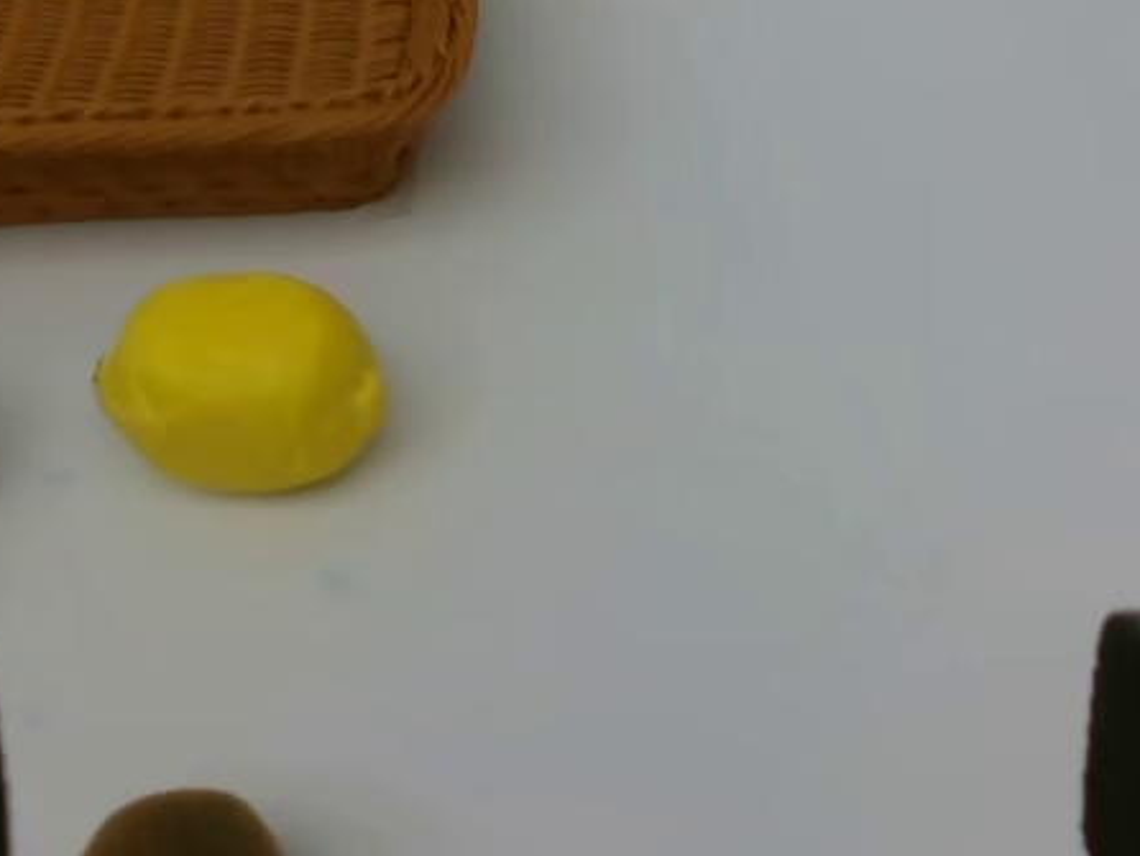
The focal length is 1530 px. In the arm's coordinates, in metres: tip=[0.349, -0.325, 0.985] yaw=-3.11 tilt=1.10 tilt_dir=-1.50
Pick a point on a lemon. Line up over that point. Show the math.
Lemon: pixel (241, 384)
Spot straight below the gripper: below the picture
Error right in the picture ~ -0.091 m
Error up in the picture ~ 0.213 m
Picture right, in the arm's axes = (cos(yaw), sin(yaw)) = (cos(-3.11), sin(-3.11)) = (-1.000, -0.032)
Picture up, in the arm's axes = (-sin(yaw), cos(yaw)) = (0.032, -1.000)
Move = error right * picture right + error up * picture up = -0.091 * (-1.000, -0.032) + 0.213 * (0.032, -1.000) = (0.098, -0.210) m
New position = tip + move = (0.349, -0.325) + (0.098, -0.210) = (0.447, -0.535) m
Length of the move = sqrt(0.098**2 + (-0.210)**2) = 0.232 m
Lined up already (within 0.02 m)? 0.232 >= 0.02, so no
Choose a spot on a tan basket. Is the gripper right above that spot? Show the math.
Tan basket: pixel (85, 180)
Spot straight below the gripper: below the picture
Error right in the picture ~ -0.159 m
Error up in the picture ~ 0.321 m
Picture right, in the arm's axes = (cos(yaw), sin(yaw)) = (cos(-3.11), sin(-3.11)) = (-1.000, -0.032)
Picture up, in the arm's axes = (-sin(yaw), cos(yaw)) = (0.032, -1.000)
Move = error right * picture right + error up * picture up = -0.159 * (-1.000, -0.032) + 0.321 * (0.032, -1.000) = (0.169, -0.316) m
New position = tip + move = (0.349, -0.325) + (0.169, -0.316) = (0.518, -0.641) m
Length of the move = sqrt(0.169**2 + (-0.316)**2) = 0.358 m
Lined up (within 0.02 m)? 0.358 >= 0.02, so no
